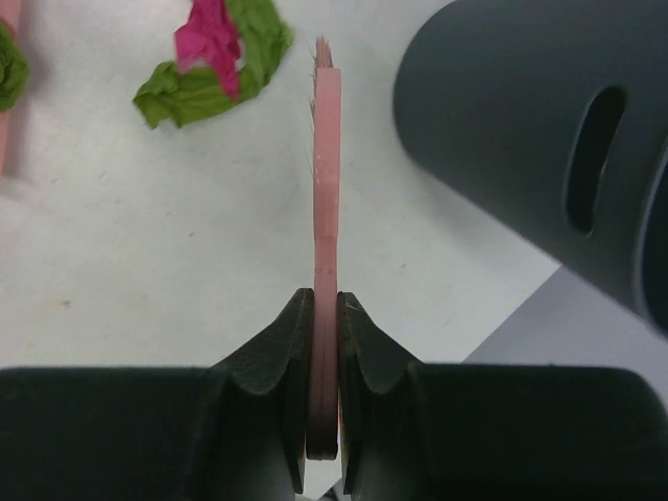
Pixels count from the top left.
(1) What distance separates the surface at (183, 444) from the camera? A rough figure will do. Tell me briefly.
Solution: 1 inch.
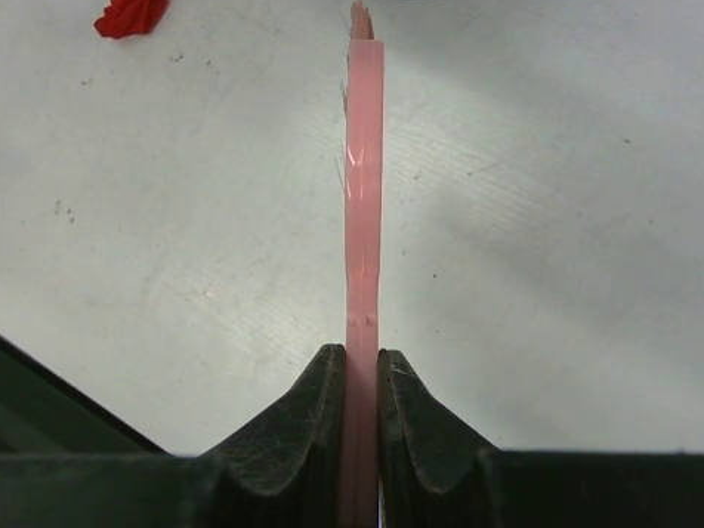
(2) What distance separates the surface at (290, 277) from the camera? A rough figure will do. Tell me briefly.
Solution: 17 inches.
